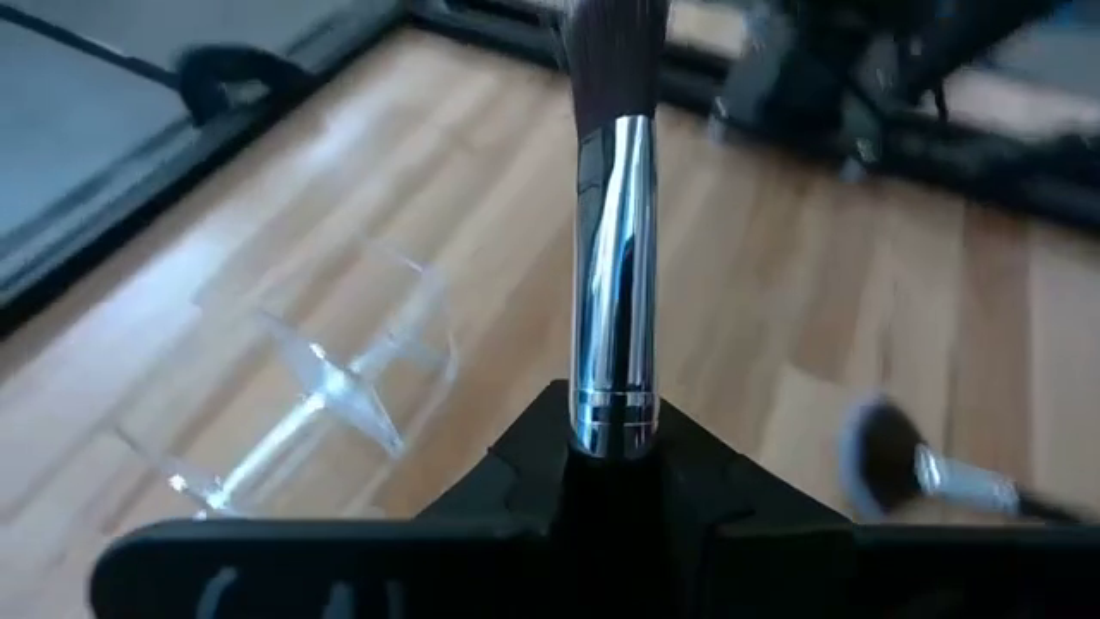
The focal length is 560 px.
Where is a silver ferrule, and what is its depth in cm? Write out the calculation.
Pixel: (612, 403)
Edge pixels: (615, 119), (615, 458)
Size in pixels = 458 − 119 = 339 px
Physical size ≈ 4.6 cm
Depth = focal length × physical size / size in pixels = 560 × 4.6 / 339 = 7.6 cm
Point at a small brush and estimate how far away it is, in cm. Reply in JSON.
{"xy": [896, 471], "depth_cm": 27.4}
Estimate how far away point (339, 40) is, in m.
0.47
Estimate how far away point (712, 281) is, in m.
0.36
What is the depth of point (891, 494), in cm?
26.8
